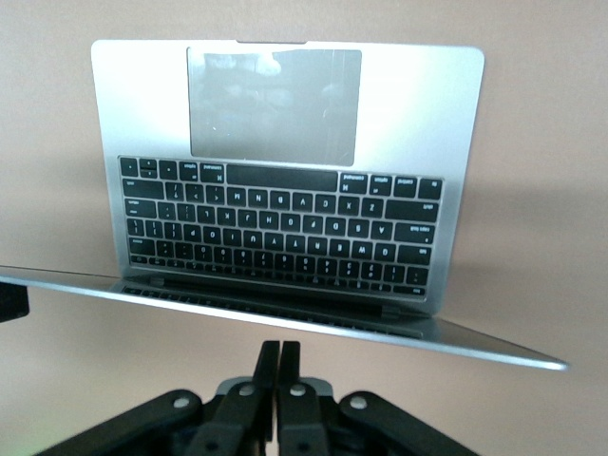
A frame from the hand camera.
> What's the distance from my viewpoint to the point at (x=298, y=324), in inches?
7.2
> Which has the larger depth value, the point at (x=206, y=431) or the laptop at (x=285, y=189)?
laptop at (x=285, y=189)
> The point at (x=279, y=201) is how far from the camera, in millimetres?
307
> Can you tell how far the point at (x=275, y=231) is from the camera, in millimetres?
316
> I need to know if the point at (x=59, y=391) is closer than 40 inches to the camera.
Yes.
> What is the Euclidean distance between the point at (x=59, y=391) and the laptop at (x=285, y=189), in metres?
0.373
